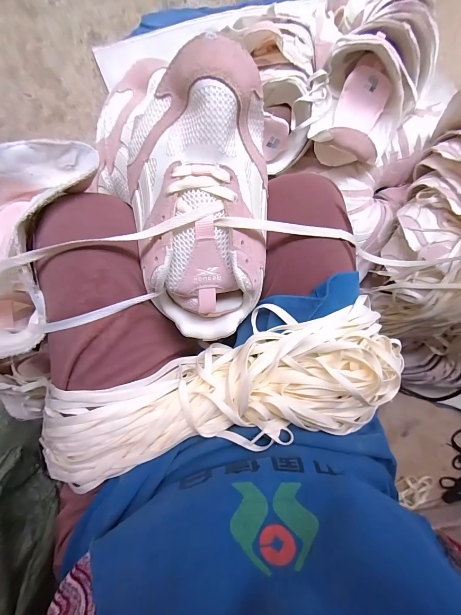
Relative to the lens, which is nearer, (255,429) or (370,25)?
(255,429)

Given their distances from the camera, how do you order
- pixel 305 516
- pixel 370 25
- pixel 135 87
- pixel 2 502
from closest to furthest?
pixel 305 516, pixel 135 87, pixel 2 502, pixel 370 25

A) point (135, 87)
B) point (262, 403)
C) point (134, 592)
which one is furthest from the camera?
point (135, 87)

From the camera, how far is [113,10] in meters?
0.691

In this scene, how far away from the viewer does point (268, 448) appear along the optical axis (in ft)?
0.967

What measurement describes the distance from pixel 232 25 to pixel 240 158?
0.691 meters

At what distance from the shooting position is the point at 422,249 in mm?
516

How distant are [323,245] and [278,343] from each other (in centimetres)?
10.5

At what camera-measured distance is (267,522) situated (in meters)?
0.223

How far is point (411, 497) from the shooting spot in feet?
2.614

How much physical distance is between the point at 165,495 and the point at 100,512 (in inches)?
3.06

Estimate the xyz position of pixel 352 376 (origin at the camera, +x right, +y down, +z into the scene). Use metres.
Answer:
(0.119, 0.067, 0.290)

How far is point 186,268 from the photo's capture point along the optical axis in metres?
0.254

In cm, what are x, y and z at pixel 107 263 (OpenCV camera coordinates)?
(-10.4, -3.7, 25.2)

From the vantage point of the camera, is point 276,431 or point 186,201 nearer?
point 186,201

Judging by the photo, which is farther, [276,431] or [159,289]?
[276,431]

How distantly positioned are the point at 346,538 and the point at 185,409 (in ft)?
0.533

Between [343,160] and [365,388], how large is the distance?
50.7 cm

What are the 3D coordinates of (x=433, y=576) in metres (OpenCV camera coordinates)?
(0.122, 0.161, 0.178)

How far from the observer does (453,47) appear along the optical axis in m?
0.862

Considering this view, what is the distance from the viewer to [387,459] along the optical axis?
35.6cm

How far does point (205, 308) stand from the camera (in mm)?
273

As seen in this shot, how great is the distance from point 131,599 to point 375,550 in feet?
0.514
